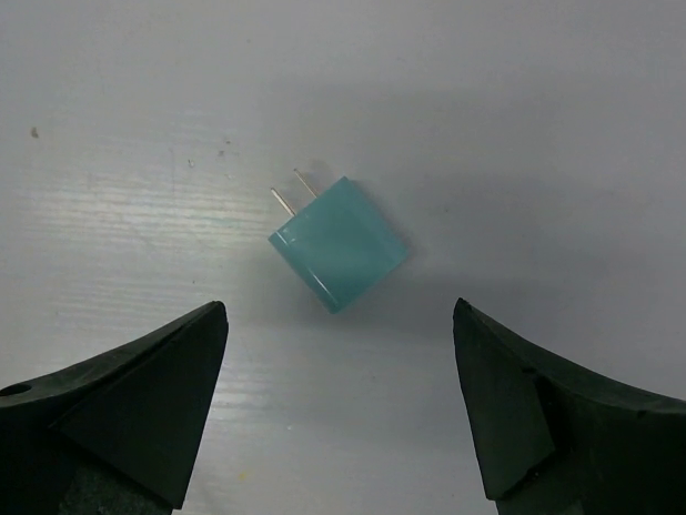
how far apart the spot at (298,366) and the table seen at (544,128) 159 mm
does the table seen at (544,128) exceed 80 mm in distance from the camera yes
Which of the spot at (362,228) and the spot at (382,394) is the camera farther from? the spot at (382,394)
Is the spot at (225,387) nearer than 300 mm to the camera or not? yes
